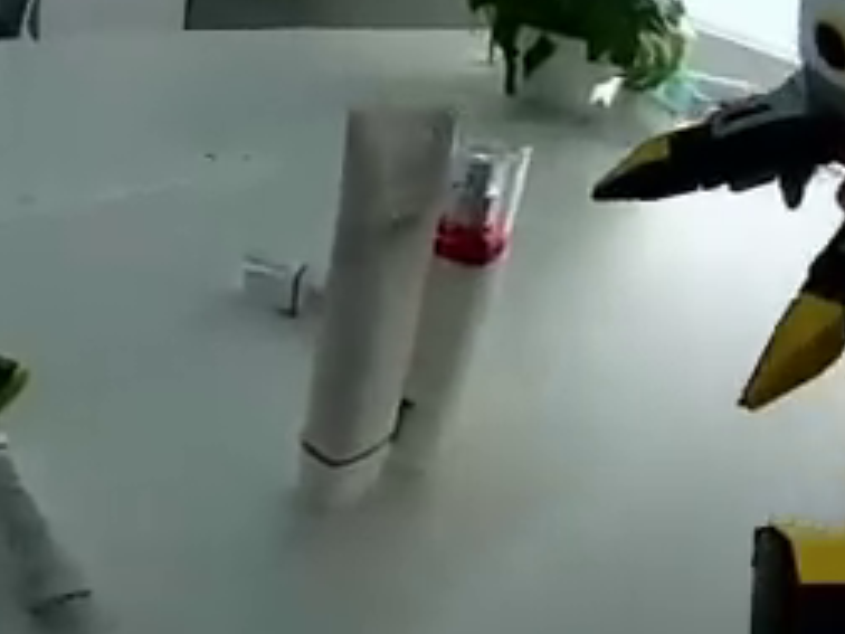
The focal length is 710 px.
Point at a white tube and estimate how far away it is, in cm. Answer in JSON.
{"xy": [397, 152], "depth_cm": 23.5}
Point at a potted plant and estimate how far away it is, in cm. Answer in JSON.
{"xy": [581, 8], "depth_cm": 97.5}
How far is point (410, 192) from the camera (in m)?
0.25
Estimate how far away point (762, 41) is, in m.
2.09
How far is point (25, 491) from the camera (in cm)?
24.5
